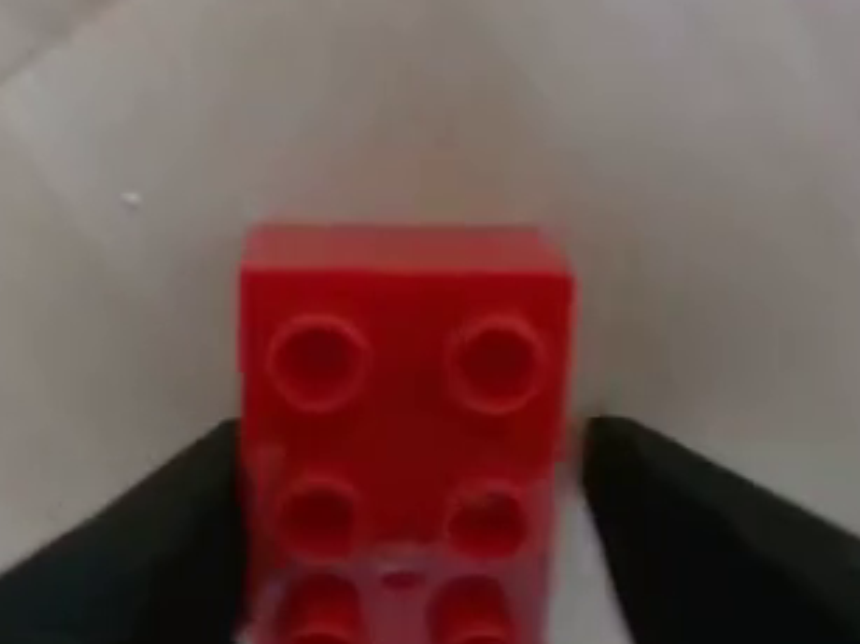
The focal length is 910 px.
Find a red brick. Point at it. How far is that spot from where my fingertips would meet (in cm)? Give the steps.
Where the fingertips would meet: at (423, 456), depth ~ 10.9 cm
Red brick: at (401, 488), depth ~ 8.5 cm
Forward = object depth - fingertip depth = 8.5 - 10.9 = -2.4 cm
Right of the fingertips ~ -0.4 cm
Down from the fingertips ~ -0.1 cm
Total distance = sqrt(forward**2 + right**2 + down**2) = sqrt((-2.4)**2 + (-0.4)**2 + (-0.1)**2) = 2.4 cm
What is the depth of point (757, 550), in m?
0.071
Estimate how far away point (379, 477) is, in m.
0.085
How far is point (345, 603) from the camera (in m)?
0.089
